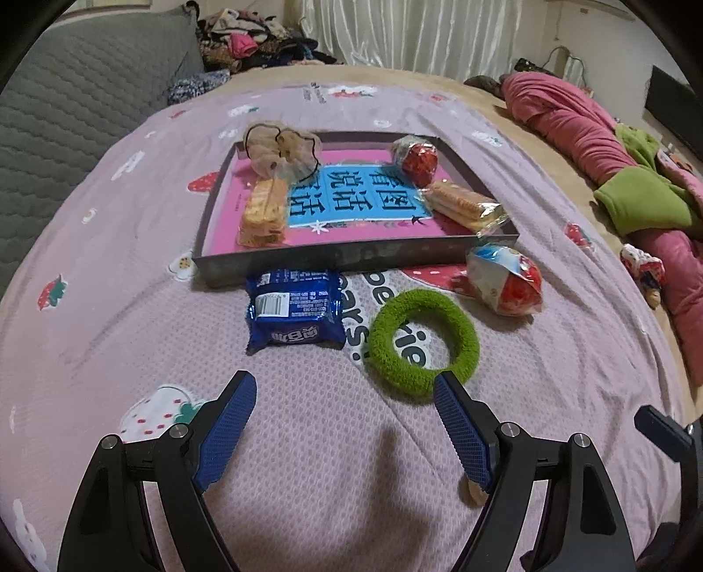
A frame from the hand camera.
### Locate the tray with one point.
(351, 258)

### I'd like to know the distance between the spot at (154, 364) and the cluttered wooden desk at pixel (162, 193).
I'd need a view that shows the cluttered wooden desk, and this one doesn't.

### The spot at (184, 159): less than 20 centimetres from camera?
No.

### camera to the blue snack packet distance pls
~17.9 centimetres.

